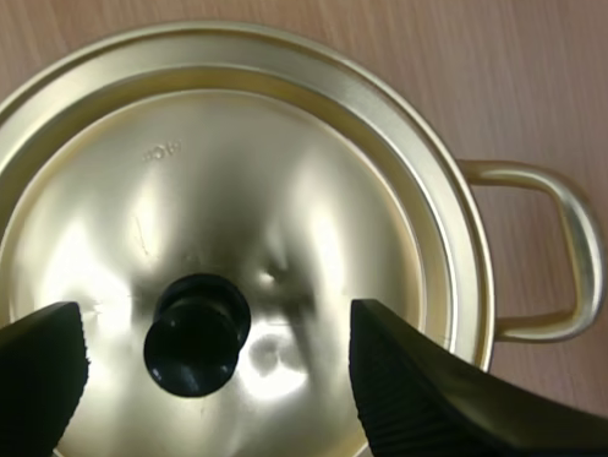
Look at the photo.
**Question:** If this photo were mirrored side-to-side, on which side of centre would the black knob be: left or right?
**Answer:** right

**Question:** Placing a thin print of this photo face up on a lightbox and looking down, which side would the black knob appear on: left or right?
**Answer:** left

